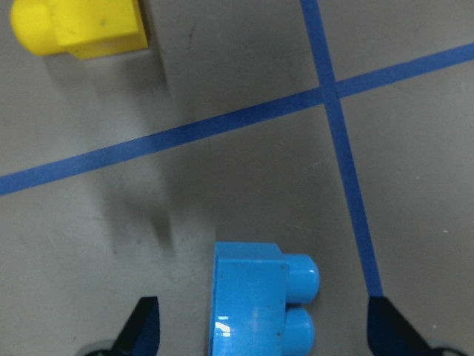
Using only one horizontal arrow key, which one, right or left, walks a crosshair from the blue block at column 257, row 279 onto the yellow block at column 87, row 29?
Left
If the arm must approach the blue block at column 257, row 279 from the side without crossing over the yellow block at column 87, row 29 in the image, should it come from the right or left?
Right
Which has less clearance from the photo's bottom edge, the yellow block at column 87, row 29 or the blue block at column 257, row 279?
The blue block
